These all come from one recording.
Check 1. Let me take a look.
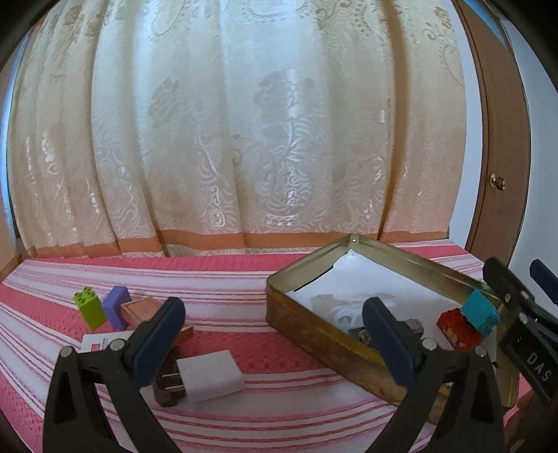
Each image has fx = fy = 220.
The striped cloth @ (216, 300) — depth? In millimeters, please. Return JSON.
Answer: {"value_mm": 252}
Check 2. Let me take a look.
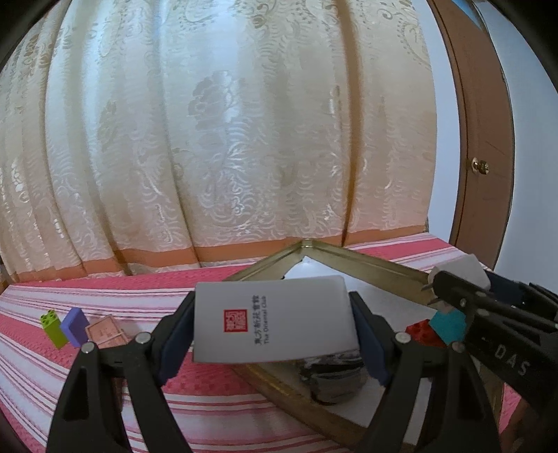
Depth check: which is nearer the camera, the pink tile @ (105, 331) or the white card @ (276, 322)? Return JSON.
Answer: {"value": "white card"}
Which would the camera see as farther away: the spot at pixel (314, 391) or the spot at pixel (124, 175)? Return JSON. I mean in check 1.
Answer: {"value": "spot at pixel (124, 175)"}
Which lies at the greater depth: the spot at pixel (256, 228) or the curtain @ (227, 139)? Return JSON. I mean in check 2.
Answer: {"value": "spot at pixel (256, 228)"}
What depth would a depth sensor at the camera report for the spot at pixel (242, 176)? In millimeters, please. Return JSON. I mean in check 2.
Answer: {"value_mm": 304}
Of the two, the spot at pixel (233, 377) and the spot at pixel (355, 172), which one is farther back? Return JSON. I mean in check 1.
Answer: {"value": "spot at pixel (355, 172)"}
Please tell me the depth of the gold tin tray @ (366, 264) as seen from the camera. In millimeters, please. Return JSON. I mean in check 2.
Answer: {"value_mm": 264}
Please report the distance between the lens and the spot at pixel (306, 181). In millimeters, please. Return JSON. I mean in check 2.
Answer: {"value_mm": 348}
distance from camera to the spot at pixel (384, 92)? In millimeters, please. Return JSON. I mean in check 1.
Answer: {"value_mm": 281}
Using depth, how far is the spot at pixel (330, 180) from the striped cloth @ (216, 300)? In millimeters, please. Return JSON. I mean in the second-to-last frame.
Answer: {"value_mm": 253}
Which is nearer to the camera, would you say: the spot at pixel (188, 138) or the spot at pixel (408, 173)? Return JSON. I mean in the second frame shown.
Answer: {"value": "spot at pixel (188, 138)"}
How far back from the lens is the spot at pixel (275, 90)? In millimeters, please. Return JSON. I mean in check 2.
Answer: {"value_mm": 296}
